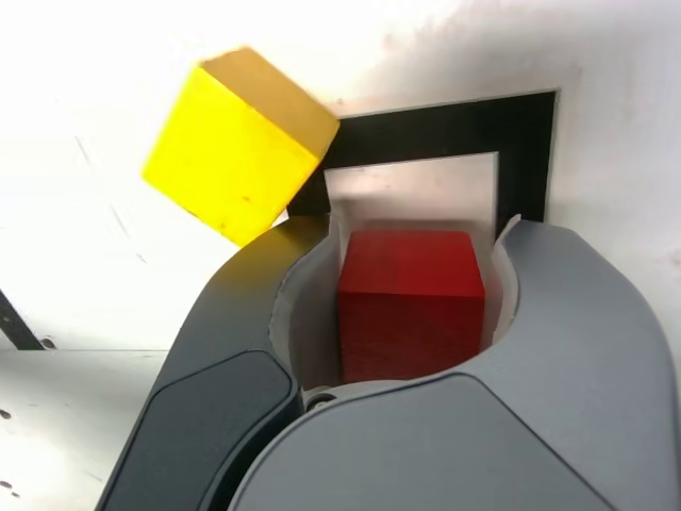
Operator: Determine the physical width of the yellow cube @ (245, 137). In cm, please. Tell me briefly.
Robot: Something like 3.9 centimetres.
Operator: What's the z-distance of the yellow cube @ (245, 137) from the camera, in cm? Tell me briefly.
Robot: Depth: 11.1 centimetres.
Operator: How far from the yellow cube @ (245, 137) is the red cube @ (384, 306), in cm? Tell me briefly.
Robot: 6.0 centimetres or so.
